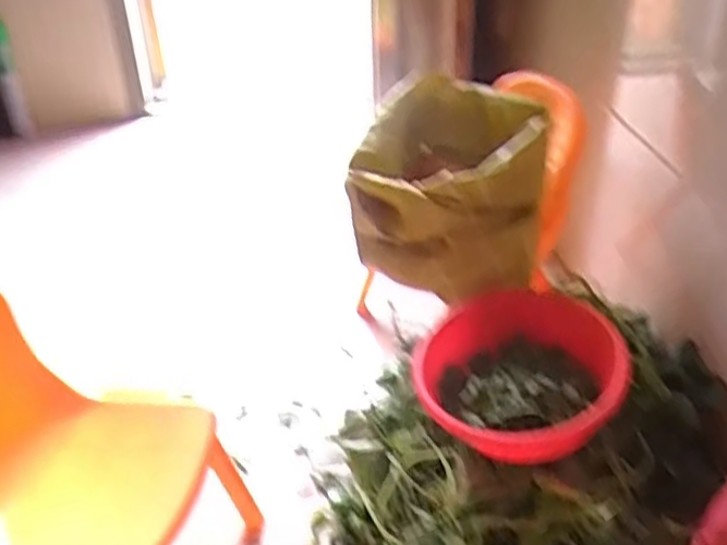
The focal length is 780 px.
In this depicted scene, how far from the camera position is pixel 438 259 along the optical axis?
4.447 feet

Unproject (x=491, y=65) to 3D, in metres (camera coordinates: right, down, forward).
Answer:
(0.399, -0.646, 2.425)

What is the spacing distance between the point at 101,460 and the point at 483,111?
0.908 metres

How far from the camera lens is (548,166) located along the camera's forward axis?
59.11 inches

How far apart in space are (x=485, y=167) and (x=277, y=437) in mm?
596

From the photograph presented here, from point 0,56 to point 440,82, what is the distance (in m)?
1.439

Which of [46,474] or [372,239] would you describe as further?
[372,239]

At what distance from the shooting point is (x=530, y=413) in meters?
1.118

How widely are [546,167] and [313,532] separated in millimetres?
798

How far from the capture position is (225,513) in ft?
3.793

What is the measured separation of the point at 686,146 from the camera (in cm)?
182.9

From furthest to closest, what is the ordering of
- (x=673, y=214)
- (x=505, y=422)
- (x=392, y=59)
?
(x=392, y=59) → (x=673, y=214) → (x=505, y=422)

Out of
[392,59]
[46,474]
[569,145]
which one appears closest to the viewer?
[46,474]

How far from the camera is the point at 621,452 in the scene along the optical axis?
112.9 cm

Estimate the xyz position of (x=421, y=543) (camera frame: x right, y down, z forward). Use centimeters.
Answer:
(8.3, 38.8, 111.0)

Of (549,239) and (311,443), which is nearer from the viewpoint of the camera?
(311,443)

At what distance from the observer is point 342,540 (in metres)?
1.221

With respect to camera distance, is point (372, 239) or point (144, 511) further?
point (372, 239)

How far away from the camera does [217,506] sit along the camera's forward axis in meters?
1.128

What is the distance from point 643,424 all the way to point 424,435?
0.332m

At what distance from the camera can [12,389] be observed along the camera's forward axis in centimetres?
99.0

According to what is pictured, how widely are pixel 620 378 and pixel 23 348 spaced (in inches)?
31.30

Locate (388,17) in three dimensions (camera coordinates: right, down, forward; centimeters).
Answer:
(8.0, -81.3, 247.6)
